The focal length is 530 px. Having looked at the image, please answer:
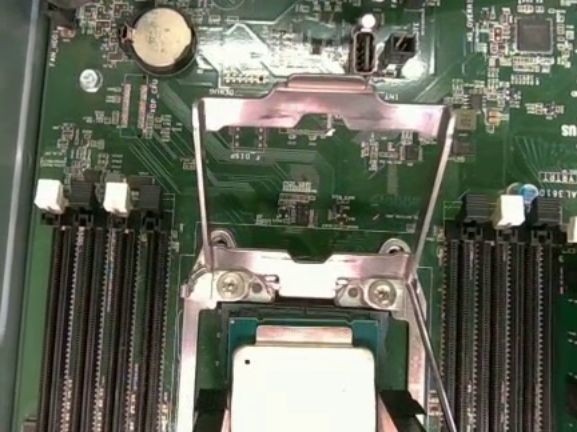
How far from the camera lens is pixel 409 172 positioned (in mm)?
172

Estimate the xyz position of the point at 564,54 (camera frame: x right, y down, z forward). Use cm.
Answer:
(9.1, -5.4, 17.5)

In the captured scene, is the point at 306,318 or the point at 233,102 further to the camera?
the point at 306,318

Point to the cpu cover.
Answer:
[319,111]

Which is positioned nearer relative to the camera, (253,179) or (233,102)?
(233,102)

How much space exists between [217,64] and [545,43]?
109 mm

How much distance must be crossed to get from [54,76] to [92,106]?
1.7 cm

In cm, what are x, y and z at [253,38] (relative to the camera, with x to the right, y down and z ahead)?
(-1.2, -5.9, 17.3)

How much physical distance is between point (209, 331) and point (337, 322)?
0.131ft

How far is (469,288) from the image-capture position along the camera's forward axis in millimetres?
168

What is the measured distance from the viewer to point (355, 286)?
0.539ft

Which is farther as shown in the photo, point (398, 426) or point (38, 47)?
point (38, 47)

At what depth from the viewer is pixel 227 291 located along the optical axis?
16.3 centimetres

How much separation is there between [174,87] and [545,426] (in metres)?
0.157

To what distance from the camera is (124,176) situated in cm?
17.0

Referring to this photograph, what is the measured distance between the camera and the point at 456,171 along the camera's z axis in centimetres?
17.2

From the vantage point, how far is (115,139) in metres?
0.171

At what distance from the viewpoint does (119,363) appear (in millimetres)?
166
